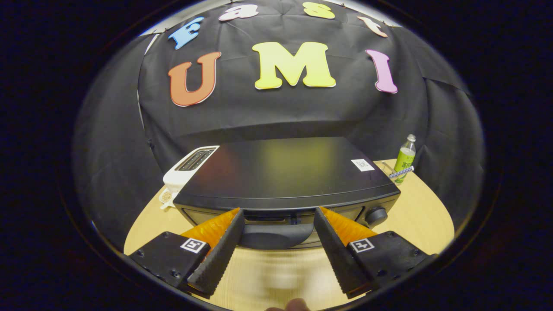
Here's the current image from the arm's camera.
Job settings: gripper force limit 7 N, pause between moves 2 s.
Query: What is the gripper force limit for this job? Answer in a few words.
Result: 7 N
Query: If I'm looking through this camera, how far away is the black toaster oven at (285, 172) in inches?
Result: About 7.7 inches from the camera.
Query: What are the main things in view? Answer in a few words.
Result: Black boxy appliance, bottle, white object, table, colourful letters, black curtain
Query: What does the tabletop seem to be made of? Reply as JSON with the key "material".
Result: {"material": "wood"}
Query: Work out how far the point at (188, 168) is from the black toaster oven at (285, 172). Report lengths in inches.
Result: ~9.8 inches
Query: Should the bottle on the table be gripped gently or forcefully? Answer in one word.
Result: Gently
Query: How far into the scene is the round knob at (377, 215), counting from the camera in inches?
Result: 5.3 inches from the camera.
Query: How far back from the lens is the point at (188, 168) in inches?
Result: The camera is 11.2 inches from the point at (188, 168).
